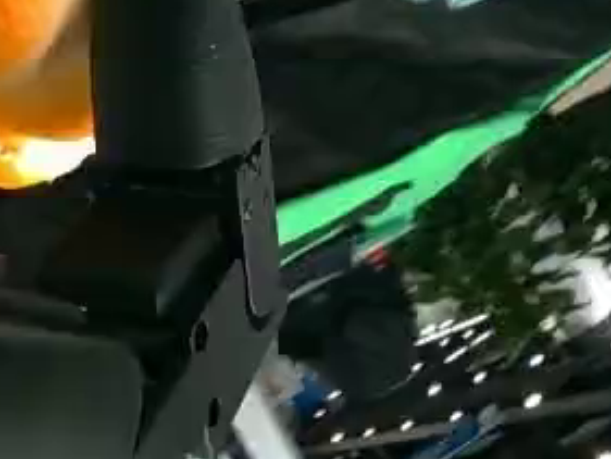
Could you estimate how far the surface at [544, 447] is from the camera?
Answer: About 520.5 cm.
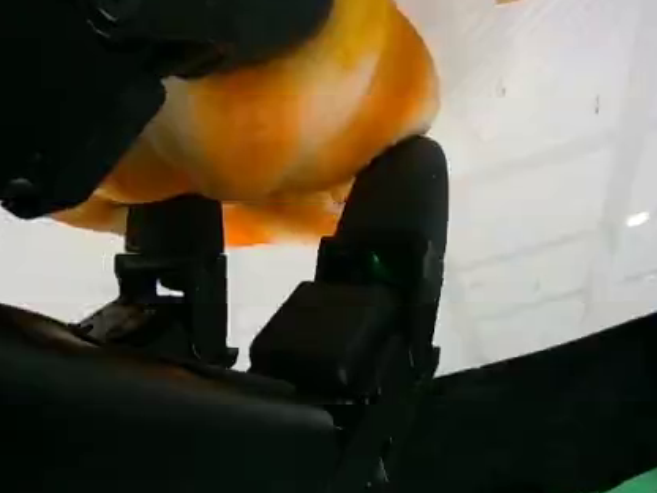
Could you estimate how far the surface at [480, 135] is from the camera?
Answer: About 22.4 cm.
